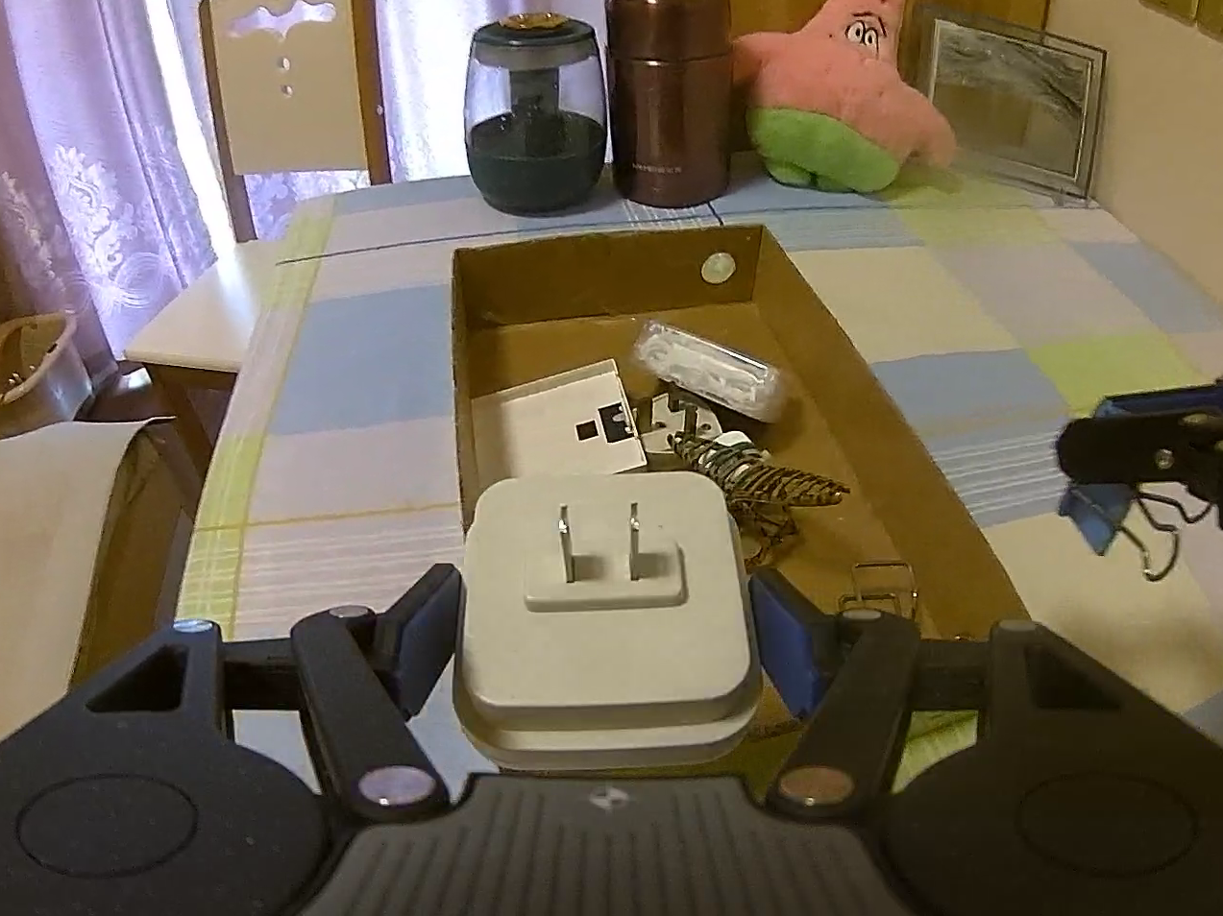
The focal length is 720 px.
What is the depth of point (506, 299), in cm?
46.5
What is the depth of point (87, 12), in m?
1.018
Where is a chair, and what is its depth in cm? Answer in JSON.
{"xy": [292, 85], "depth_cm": 107.6}
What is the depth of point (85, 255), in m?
1.358
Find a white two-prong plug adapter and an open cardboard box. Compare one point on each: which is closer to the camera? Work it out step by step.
White two-prong plug adapter: pixel (606, 566), depth ≈ 13.6 cm
Open cardboard box: pixel (907, 431), depth ≈ 32.3 cm
Depths: 13.6 < 32.3
Closer: white two-prong plug adapter
